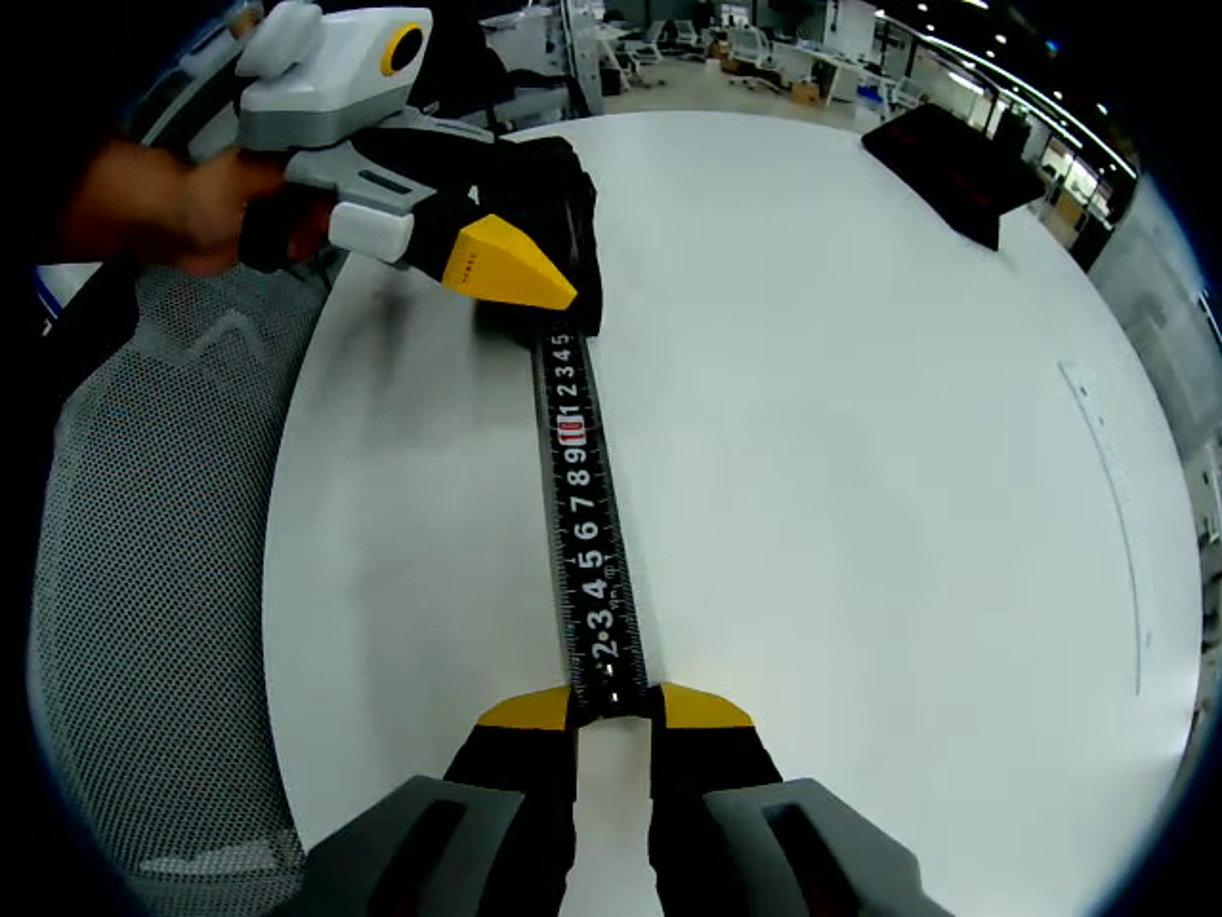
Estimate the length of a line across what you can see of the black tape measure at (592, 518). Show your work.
Actual size ~ 2.1 cm
Edges: (550, 526), (616, 515)
Apparent size = sqrt((616 - 550)**2 + (526 - 515)**2) = 67 px
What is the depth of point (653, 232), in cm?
21.6
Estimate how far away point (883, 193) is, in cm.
24.0
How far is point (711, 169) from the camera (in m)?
0.250
